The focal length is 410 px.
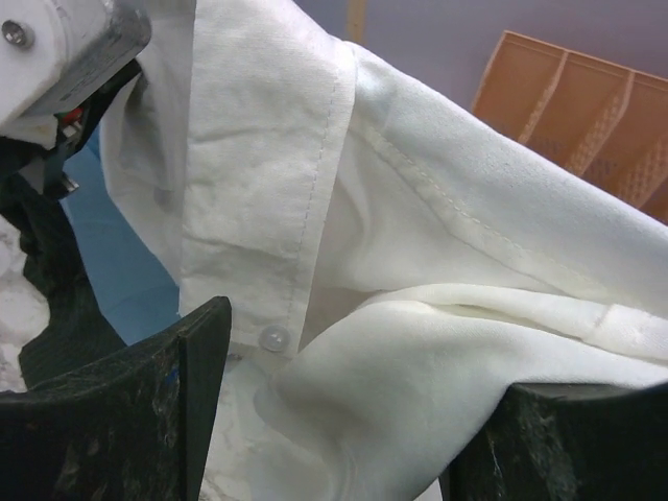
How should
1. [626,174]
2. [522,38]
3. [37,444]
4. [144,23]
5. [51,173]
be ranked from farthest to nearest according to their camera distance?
[626,174] > [522,38] > [51,173] > [144,23] > [37,444]

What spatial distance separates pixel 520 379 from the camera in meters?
0.07

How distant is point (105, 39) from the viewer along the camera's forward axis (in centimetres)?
9.4

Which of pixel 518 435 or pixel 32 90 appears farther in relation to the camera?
pixel 32 90

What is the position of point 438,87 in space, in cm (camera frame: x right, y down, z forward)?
(17.2, -27.7, 68.5)

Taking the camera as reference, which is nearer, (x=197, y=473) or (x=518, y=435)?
(x=518, y=435)

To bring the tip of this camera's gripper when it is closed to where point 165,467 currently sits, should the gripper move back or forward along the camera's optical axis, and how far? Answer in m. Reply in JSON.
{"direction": "back", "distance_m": 0.061}

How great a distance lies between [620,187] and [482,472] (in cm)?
66.7

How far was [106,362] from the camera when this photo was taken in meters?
0.09

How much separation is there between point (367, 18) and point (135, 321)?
0.56 metres

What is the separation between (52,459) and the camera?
56 mm

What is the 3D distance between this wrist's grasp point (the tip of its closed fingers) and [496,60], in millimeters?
533

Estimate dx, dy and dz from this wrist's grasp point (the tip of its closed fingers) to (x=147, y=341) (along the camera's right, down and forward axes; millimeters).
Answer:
(-39, 3, -50)

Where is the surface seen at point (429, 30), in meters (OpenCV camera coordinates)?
(0.141, -0.335, 0.616)

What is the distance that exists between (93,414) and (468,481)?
0.233 feet

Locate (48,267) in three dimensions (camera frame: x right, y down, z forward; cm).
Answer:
(-36.8, 2.0, 52.0)

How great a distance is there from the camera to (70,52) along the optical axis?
0.09 meters

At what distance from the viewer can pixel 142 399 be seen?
0.08 metres

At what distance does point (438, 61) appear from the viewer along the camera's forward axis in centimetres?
64.8

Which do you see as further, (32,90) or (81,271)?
(81,271)

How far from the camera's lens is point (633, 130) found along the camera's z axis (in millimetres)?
545

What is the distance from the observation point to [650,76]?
0.49 metres

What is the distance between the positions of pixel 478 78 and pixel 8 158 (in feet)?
2.11

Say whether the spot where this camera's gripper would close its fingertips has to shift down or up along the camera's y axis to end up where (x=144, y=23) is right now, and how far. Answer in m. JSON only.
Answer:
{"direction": "up", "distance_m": 0.077}

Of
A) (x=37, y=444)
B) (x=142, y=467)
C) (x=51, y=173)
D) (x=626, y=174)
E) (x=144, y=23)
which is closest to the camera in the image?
(x=37, y=444)

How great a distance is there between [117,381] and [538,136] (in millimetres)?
683

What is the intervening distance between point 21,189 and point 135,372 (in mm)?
374
